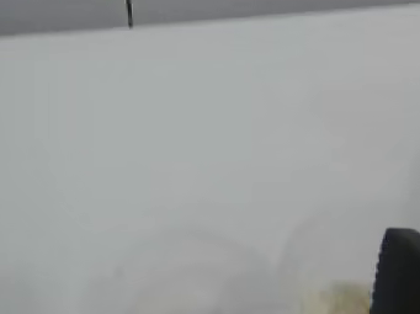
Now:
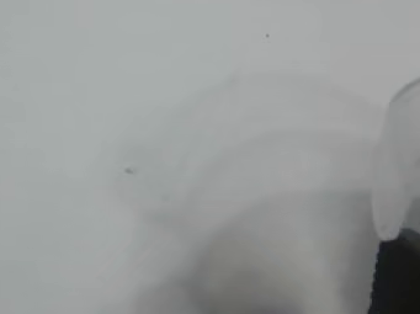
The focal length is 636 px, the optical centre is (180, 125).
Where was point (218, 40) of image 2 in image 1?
[193, 192]
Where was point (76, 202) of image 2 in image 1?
[87, 295]
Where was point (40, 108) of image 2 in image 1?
[67, 228]
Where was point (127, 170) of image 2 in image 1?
[122, 276]
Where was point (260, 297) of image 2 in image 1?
out of view
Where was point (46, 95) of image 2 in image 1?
[72, 219]
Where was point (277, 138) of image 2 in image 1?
[223, 265]
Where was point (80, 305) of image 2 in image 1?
out of view
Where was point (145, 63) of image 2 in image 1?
[142, 203]
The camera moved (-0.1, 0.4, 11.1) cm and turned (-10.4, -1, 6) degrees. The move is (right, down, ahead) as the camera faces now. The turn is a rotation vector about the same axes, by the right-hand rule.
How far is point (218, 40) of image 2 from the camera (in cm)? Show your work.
Match in image 1: (193, 192)
Lens distortion: small
With the camera's turn undone = (193, 192) rotated by (10.4, 1, -6) degrees = (205, 74)
Disparity in y = 74 - 40 = 34 px
Pixels from centre = 74 - 125 = -51 px
Depth = (focal length * move down - pixels from centre * move ahead) / disparity = (636 * 0.4 - (-51) * 11.1) / 34 = (254.4 - (-566.1)) / 34 = 820.5 / 34 = 24.1 cm
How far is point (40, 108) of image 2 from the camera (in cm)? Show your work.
Match in image 1: (67, 228)
Lens distortion: small
With the camera's turn undone = (67, 228) rotated by (10.4, 1, -6) degrees = (85, 122)
Disparity in x = 85 - 40 = 45 px
Pixels from centre = 85 - 180 = -95 px
Depth = (focal length * move right - pixels from centre * move ahead) / disparity = (636 * (-0.1) - (-95) * 11.1) / 45 = (-63.6 - (-1054.5)) / 45 = 990.9 / 45 = 22.0 cm
